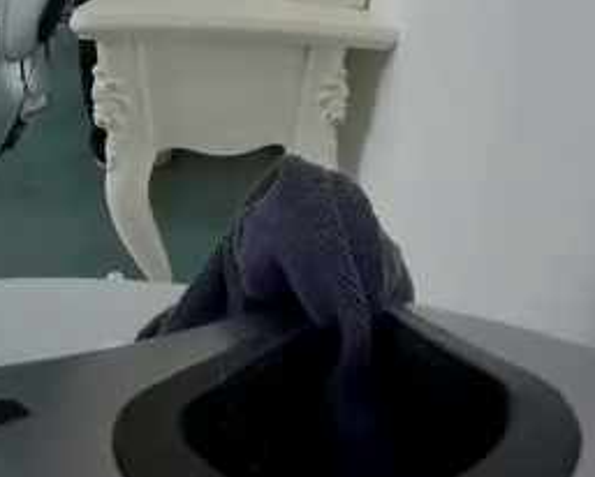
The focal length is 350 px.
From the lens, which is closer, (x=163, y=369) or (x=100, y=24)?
(x=163, y=369)

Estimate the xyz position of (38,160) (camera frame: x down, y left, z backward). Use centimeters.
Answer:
(-24.2, 102.8, -123.7)

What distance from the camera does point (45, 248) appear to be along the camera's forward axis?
1.002m

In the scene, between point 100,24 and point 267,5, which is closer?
point 100,24

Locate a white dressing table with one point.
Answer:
(228, 47)

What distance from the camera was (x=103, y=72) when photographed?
42.4 cm

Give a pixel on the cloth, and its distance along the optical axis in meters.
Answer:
(311, 246), 0.103 meters

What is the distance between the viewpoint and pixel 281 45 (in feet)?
1.490

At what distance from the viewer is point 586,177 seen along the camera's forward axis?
22.4cm

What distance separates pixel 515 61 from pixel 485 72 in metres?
0.044

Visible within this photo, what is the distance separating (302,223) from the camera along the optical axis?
0.340 feet

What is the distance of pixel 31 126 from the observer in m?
1.364

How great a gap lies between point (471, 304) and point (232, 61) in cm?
45.6

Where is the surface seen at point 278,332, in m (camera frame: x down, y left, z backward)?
(0.025, 0.005, -0.097)

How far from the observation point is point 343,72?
507mm

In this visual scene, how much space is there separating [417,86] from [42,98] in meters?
1.849

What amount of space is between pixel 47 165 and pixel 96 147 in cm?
26.1

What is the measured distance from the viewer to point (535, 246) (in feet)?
0.962

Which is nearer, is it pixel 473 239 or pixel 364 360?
pixel 364 360
